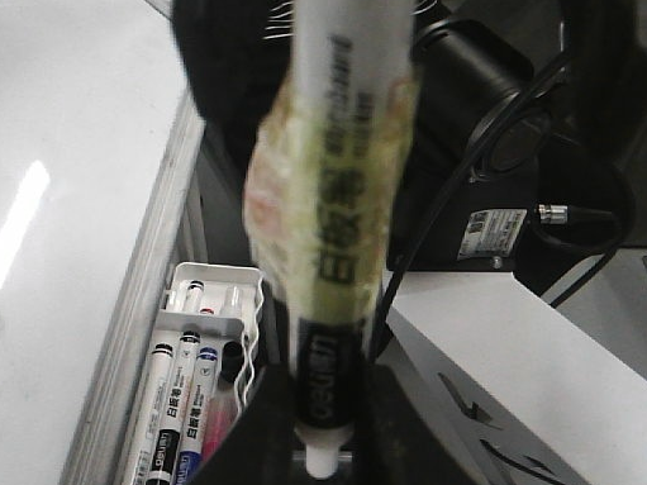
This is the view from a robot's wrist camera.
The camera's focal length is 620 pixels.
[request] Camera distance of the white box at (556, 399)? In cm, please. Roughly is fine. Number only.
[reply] 41
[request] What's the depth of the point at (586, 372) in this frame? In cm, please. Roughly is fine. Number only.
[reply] 42
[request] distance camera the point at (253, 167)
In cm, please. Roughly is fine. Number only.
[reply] 10
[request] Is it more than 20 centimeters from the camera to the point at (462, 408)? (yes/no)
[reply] Yes.
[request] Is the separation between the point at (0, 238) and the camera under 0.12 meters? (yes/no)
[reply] No.
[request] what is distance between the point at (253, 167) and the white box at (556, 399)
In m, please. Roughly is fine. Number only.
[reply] 0.37
